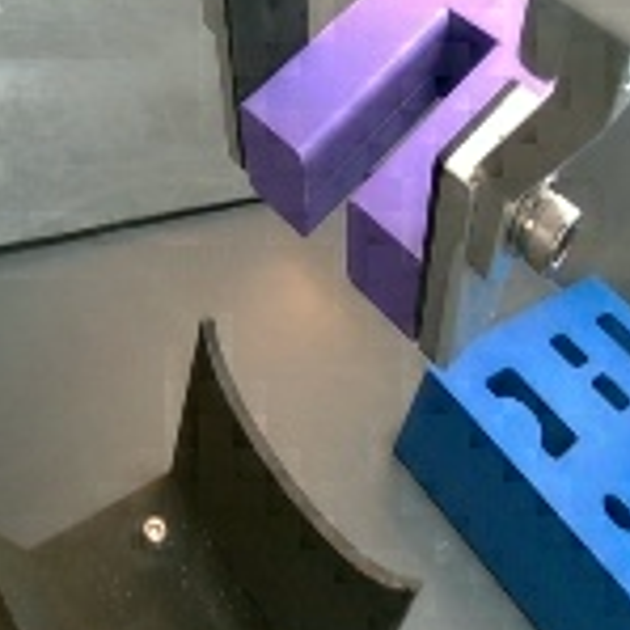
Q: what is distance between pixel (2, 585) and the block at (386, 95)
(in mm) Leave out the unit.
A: 174
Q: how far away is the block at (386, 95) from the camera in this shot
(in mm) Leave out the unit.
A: 157
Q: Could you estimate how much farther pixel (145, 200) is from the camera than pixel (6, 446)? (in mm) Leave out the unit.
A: 144
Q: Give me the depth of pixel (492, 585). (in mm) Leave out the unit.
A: 343
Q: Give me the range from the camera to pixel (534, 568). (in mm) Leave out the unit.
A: 330
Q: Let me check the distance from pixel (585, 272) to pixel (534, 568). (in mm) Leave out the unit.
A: 323
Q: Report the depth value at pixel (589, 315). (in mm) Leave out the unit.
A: 469
